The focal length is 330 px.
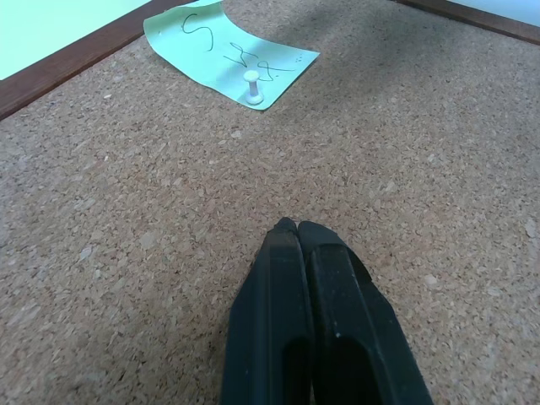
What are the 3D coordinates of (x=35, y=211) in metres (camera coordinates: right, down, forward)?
(-0.075, 0.002, 0.105)

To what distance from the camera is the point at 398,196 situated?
0.12m

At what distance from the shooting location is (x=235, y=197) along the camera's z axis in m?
0.11

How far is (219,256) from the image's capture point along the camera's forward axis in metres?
0.10

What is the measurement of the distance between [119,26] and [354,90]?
12.3 cm

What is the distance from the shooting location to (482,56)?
0.583 ft

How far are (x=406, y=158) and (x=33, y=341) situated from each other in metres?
0.13

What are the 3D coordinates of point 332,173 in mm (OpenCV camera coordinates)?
(23, -12, 122)

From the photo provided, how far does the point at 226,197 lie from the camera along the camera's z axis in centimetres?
11.3

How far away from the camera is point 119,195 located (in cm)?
11.1

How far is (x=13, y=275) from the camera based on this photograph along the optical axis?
9.3cm

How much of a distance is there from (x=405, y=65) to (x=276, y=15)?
0.08 meters

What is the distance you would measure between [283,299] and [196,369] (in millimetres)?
37

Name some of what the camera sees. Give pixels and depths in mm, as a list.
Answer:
- white pushpin (251, 87): 140 mm

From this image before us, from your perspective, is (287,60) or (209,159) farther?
(287,60)

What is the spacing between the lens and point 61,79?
14.1 cm

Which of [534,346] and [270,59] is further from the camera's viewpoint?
[270,59]

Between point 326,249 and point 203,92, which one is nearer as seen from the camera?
point 326,249
